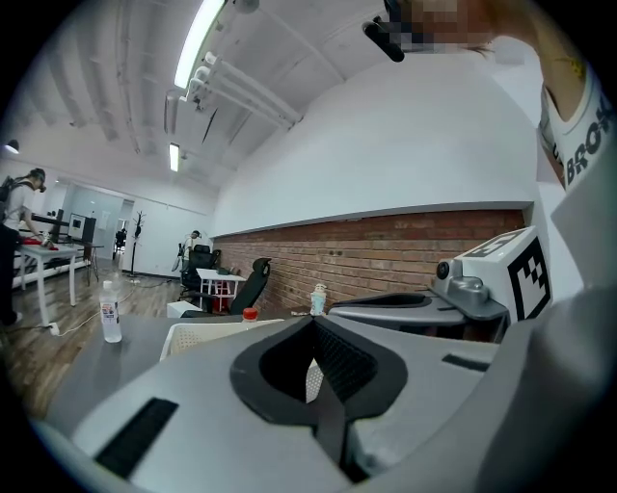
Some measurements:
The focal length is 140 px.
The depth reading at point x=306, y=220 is 1139 millimeters.
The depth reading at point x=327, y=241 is 1098 millimeters.
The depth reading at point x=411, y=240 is 701 millimeters.
